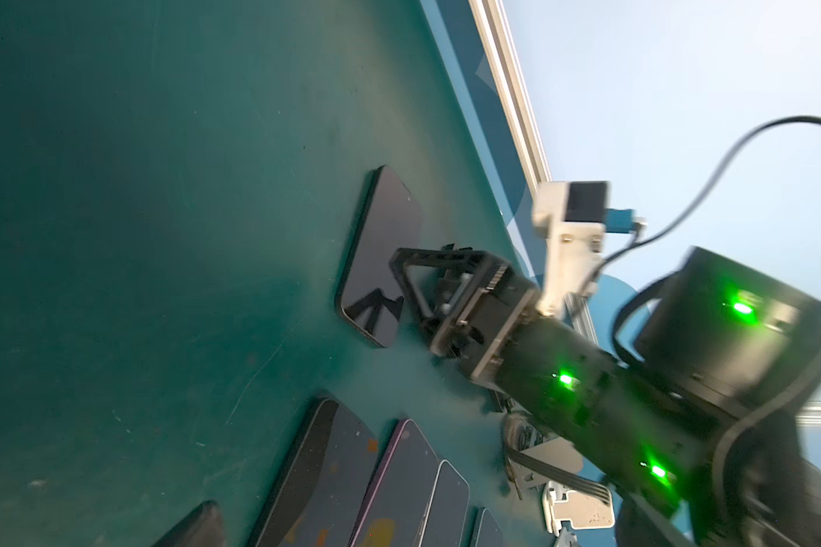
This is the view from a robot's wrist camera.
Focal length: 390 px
Input: Check whether the end effector's approach axis comes within 3.5 centimetres of the dark phone at (368, 298).
[A] No
[B] Yes
Output: A
Input: Please tell me the depth of the dark phone at (368, 298) as seen from the camera.
[A] 83.1 centimetres
[B] 50.3 centimetres
[C] 18.5 centimetres
[D] 30.5 centimetres
Output: D
